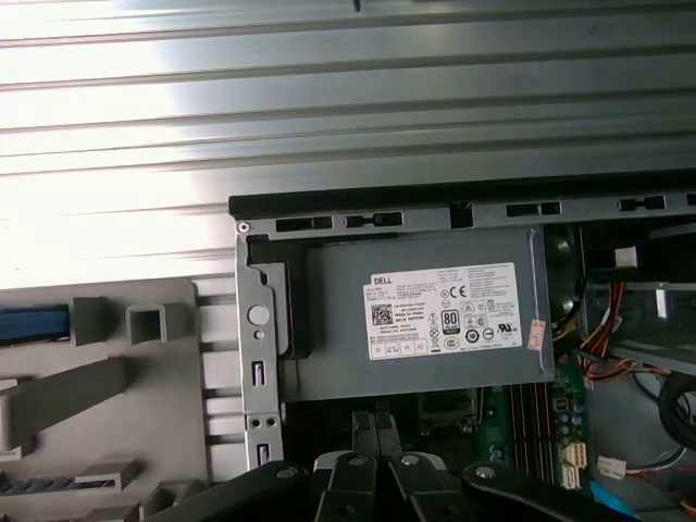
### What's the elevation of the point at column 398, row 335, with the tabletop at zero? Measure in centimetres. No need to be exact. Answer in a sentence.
The point at column 398, row 335 is 16 centimeters above the tabletop.

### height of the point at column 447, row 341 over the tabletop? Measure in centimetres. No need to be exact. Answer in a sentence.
Relative to the tabletop, the height of the point at column 447, row 341 is 16 centimeters.

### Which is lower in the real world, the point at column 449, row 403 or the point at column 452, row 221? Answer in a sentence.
Of the point at column 449, row 403 and the point at column 452, row 221, the point at column 449, row 403 is lower.

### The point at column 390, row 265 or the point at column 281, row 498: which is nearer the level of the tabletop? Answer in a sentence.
The one that's lower is the point at column 390, row 265.

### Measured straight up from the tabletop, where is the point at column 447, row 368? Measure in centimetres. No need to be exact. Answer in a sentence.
Measured up from the tabletop, the point at column 447, row 368 is at 16 centimeters.

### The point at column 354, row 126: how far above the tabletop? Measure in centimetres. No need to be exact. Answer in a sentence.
The point at column 354, row 126 is 0 centimeters above the tabletop.

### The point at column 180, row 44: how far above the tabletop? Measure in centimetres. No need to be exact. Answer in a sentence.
Relative to the tabletop, the height of the point at column 180, row 44 is 0 centimeters.

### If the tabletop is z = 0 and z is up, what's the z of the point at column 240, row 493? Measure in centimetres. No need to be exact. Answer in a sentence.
Measured up from the tabletop, the point at column 240, row 493 is at 28 centimeters.

